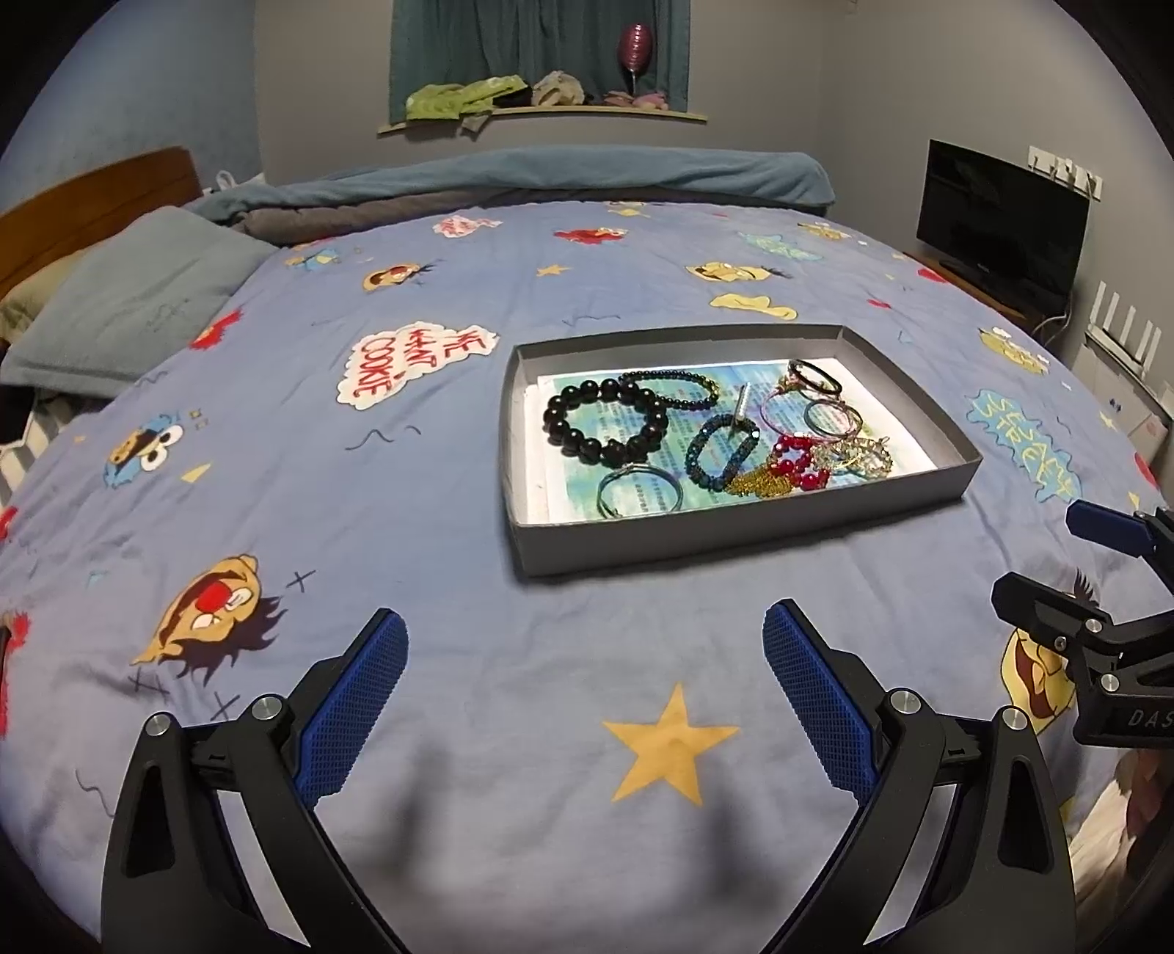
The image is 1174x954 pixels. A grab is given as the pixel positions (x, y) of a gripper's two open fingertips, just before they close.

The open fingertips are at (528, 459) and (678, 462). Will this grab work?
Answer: No

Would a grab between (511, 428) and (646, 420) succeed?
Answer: No

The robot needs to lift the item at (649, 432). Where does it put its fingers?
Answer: [[538, 423], [673, 420]]

